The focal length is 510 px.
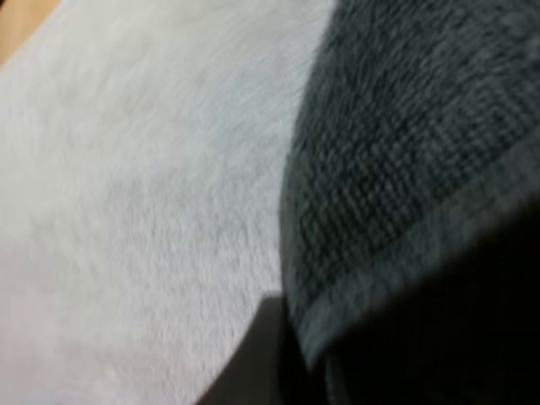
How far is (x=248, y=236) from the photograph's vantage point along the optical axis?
0.232m

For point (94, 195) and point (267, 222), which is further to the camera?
point (94, 195)

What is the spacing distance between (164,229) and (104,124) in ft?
0.308

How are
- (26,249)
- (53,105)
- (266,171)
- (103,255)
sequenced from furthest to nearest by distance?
1. (26,249)
2. (53,105)
3. (103,255)
4. (266,171)

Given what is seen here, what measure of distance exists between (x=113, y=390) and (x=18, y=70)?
0.958 feet

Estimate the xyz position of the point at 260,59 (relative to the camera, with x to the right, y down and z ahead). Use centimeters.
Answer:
(-0.7, -6.3, 21.6)

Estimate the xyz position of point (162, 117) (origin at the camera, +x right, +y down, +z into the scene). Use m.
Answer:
(-0.061, -0.050, 0.278)

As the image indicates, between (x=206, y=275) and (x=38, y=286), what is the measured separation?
24.3 cm

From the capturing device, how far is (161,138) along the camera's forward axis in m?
0.281

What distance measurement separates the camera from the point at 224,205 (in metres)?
0.244

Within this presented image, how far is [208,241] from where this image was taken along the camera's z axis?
254 mm

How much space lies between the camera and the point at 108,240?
1.101ft

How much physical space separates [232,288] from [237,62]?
0.103 meters

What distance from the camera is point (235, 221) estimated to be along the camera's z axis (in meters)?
0.238

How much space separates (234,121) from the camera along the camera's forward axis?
23.2cm

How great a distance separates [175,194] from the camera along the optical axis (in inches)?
10.80

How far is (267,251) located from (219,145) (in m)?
0.057

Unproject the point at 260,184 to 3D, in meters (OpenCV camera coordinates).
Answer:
(-0.007, -0.011, 0.223)

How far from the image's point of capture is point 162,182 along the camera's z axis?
0.283 metres

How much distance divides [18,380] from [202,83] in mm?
374

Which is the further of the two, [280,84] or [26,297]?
[26,297]

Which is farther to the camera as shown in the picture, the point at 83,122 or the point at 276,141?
the point at 83,122

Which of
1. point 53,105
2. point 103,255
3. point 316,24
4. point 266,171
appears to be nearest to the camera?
point 316,24
